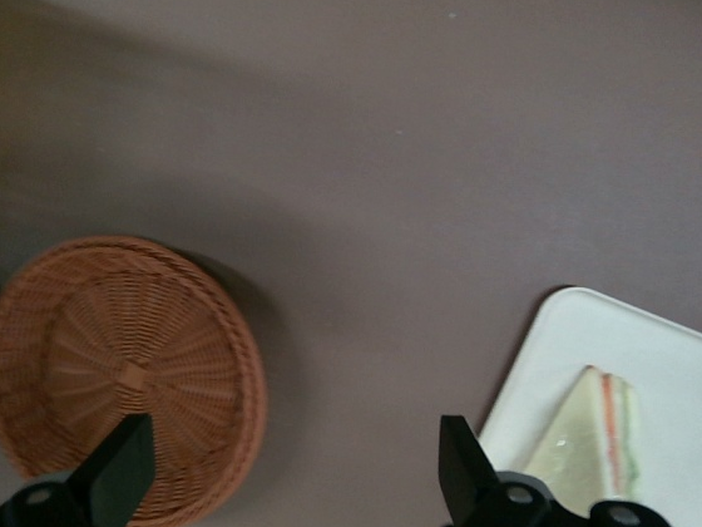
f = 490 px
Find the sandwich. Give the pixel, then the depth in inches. <591, 438>, 16.3 inches
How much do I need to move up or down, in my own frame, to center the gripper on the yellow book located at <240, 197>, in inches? not in this picture
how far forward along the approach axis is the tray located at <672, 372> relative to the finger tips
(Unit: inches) 10.6 inches
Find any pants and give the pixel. no pants visible
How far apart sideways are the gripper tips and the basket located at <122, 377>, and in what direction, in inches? left 8.2 inches
